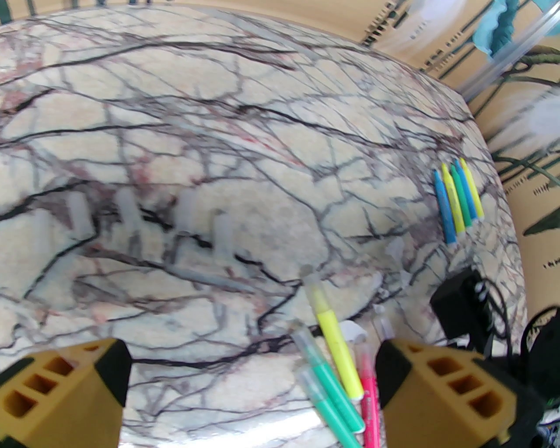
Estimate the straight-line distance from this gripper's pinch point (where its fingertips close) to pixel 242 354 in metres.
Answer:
0.134

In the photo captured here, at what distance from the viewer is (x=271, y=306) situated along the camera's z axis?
23.1cm

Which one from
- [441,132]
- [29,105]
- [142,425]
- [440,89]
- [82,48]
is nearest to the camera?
[142,425]

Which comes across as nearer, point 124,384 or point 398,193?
point 124,384

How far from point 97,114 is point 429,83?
2.127 feet

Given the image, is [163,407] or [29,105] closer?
[163,407]

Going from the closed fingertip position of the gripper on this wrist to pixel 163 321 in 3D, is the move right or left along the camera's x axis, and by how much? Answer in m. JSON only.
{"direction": "left", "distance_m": 0.062}

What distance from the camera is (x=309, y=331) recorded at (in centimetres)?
22.6

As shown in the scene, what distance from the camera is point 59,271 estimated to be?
182 mm

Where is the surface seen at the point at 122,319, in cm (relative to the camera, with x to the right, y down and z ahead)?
(-9.7, 7.6, 18.9)

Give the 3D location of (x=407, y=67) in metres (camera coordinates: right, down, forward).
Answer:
(0.330, -0.316, 0.497)

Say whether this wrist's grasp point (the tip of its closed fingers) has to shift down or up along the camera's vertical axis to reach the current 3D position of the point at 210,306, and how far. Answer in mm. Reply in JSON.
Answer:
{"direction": "down", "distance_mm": 24}

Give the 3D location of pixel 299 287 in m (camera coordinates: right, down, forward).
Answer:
(0.039, 0.062, 0.245)

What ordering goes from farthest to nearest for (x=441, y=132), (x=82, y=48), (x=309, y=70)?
(x=441, y=132), (x=309, y=70), (x=82, y=48)

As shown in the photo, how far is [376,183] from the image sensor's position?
0.322 metres

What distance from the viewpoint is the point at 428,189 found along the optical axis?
0.361m

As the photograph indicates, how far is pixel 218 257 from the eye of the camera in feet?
0.755

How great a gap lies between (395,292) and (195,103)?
0.942 feet

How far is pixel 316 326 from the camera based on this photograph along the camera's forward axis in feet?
0.780

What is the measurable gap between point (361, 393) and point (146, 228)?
0.781ft

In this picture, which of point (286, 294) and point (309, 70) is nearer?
point (286, 294)

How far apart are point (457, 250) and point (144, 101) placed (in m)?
0.448

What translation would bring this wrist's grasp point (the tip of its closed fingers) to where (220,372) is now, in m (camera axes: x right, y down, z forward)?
(-0.021, 0.075, 0.107)

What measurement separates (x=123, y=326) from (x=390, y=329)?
25.2 cm

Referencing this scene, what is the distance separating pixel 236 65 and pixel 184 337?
292 mm

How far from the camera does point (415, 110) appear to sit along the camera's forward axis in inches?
16.96

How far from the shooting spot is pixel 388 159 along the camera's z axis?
1.136ft
